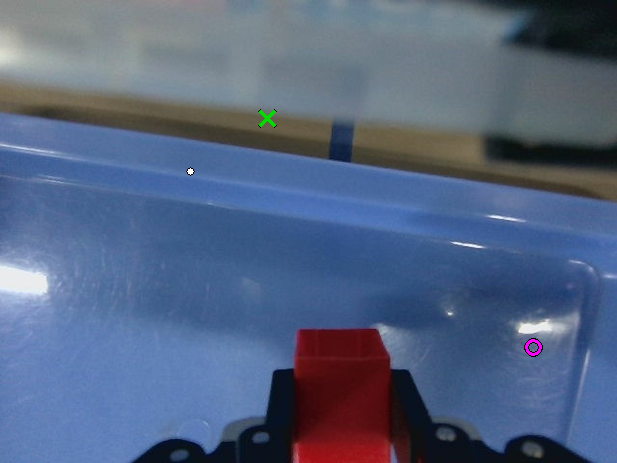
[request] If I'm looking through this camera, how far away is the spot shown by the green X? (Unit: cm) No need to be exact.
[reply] Estimated at 20 cm.
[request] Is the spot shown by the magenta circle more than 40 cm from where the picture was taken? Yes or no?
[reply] no
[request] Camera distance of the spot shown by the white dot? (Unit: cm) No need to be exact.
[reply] 18 cm or so.
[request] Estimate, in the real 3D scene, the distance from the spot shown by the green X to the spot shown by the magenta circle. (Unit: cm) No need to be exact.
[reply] Close to 16 cm.
